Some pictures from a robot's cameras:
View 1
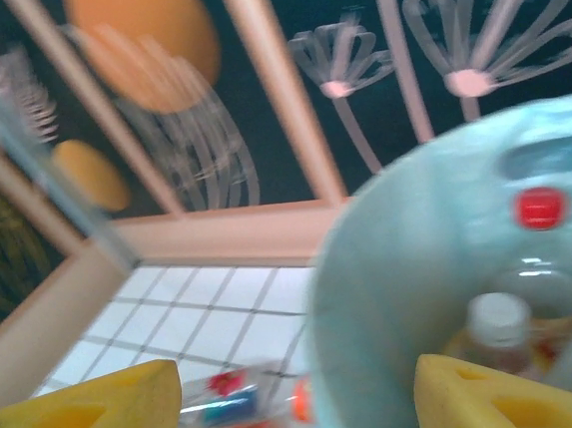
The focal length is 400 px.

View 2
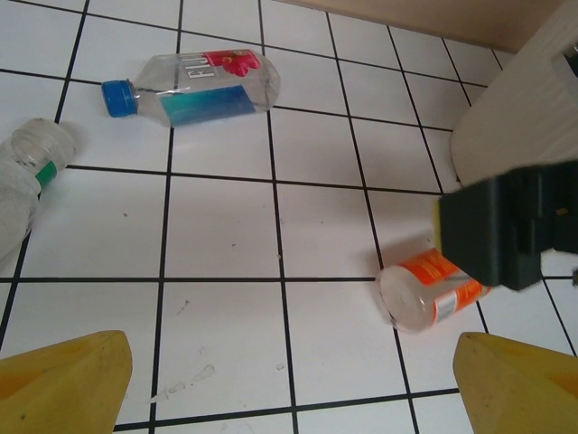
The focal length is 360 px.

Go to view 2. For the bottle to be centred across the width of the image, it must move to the right.
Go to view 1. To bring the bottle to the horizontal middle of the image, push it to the left.
